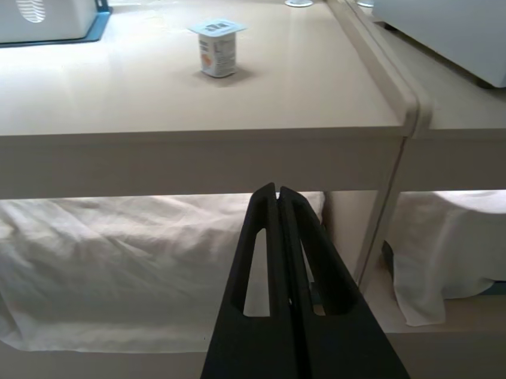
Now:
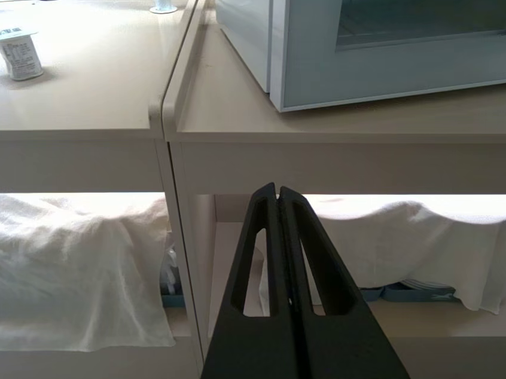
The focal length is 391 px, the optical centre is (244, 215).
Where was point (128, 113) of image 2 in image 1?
[368, 110]
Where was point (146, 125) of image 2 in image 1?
[399, 122]
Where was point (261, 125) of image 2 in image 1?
out of view
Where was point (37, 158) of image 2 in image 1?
[272, 157]
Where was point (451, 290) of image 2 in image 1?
out of view
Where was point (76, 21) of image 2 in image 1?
[219, 16]
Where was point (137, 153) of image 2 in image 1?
[373, 151]
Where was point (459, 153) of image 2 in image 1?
out of view
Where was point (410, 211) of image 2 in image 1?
out of view
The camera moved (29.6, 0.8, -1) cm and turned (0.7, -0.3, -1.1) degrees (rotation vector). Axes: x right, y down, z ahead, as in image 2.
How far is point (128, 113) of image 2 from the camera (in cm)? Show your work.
Match in image 1: (368, 110)
Lens distortion: small
Without the rotation = (368, 110) rotated by (-0.7, 0.3, 1.1) degrees = (372, 117)
Parallax in x = 372 − 128 = 244 px
Pixels from centre = 372 − 244 = 128 px
Depth = (focal length × move right − pixels from centre × move ahead) ÷ parallax = (391 × 29.6 − 128 × (-1)) ÷ 244 = (11573.6 − (-128)) ÷ 244 = 11701.6 ÷ 244 = 48.0 cm
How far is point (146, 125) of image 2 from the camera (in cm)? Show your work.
Match in image 1: (399, 122)
Lens distortion: small
Without the rotation = (399, 122) rotated by (-0.7, 0.3, 1.1) degrees = (403, 130)
Parallax in x = 403 − 146 = 257 px
Pixels from centre = 403 − 244 = 159 px
Depth = (focal length × move right − pixels from centre × move ahead) ÷ parallax = (391 × 29.6 − 159 × (-1)) ÷ 257 = (11573.6 − (-159)) ÷ 257 = 11732.6 ÷ 257 = 45.7 cm
